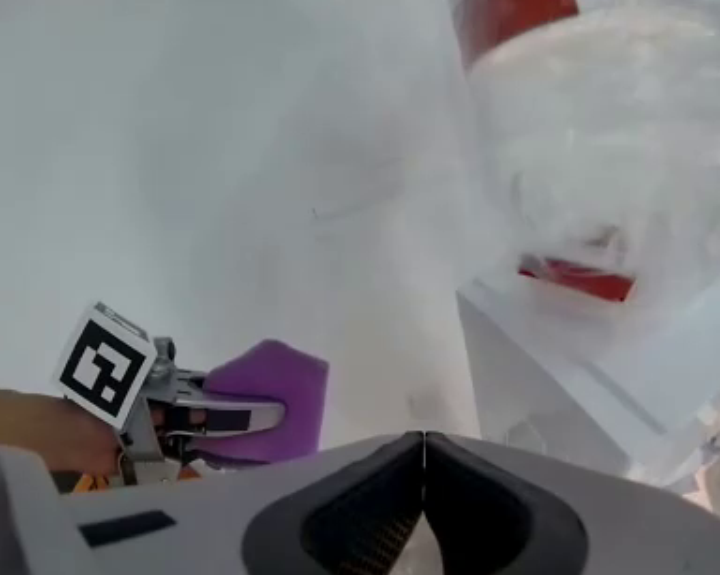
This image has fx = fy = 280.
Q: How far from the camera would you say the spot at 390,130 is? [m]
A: 0.503 m
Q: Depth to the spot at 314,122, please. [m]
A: 0.489 m
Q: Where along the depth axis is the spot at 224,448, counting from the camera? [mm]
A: 231 mm
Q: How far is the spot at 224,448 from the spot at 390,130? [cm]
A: 54.6 cm
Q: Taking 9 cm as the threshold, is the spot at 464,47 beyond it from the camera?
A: yes
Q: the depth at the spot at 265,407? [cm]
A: 24.7 cm
